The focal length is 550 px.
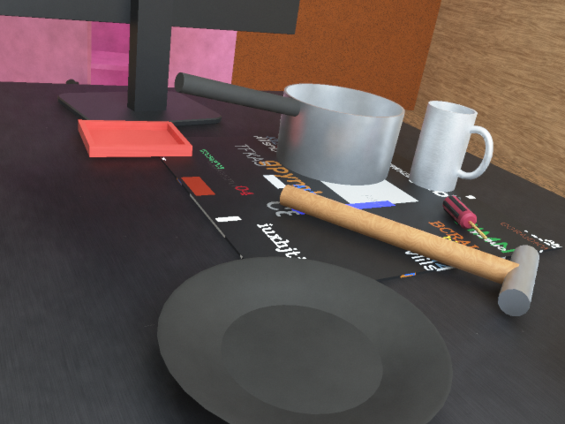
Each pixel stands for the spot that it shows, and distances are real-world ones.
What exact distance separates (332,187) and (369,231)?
0.471ft

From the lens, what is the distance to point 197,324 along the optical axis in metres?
0.389

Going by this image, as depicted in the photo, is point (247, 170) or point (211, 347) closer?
point (211, 347)

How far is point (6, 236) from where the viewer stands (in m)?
0.487

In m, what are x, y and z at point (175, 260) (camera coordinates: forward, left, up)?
(0.492, 0.096, -0.043)

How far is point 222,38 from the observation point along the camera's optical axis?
64.26 inches

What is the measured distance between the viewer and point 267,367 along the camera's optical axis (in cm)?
37.1

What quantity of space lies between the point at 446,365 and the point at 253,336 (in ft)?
0.449

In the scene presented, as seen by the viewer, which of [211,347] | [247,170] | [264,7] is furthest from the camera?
[264,7]

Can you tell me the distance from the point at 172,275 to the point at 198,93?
23.7cm

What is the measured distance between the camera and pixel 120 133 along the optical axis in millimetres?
762

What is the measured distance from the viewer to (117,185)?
618mm

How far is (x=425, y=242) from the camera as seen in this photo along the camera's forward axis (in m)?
0.550

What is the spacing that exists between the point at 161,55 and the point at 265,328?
0.570 m

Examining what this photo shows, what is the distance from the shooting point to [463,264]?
21.10 inches

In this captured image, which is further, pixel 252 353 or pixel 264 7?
pixel 264 7

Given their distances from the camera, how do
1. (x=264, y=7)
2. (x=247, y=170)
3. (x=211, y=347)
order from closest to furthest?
(x=211, y=347) < (x=247, y=170) < (x=264, y=7)

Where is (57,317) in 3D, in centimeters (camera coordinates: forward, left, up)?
(39.7, 16.1, -7.6)

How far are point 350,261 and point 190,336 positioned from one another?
207 millimetres

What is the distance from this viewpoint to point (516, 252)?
0.560 meters

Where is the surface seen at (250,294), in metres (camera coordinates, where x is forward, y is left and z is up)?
(0.438, 0.026, -0.066)

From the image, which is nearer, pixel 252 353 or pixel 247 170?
pixel 252 353

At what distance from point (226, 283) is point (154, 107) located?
51.5 centimetres
